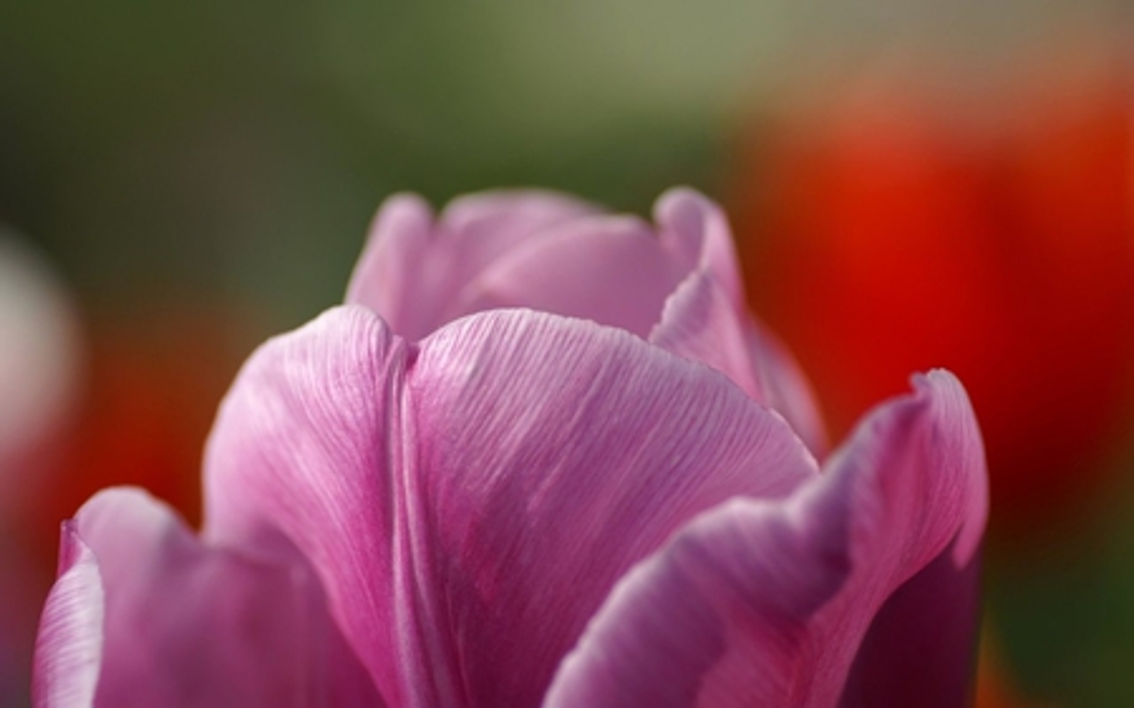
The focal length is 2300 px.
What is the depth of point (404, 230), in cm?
17.5
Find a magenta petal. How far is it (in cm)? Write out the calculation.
Location: (477, 485)
Endpoints: (210, 505), (810, 459)
Apparent size = √((810 − 210)² + (505 − 459)²) = 602 px
True size ≈ 3.6 cm
Depth = focal length × true size ÷ apparent size = 2300 × 3.6 ÷ 602 = 13.8 cm
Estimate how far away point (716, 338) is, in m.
0.151
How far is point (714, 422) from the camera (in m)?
0.134
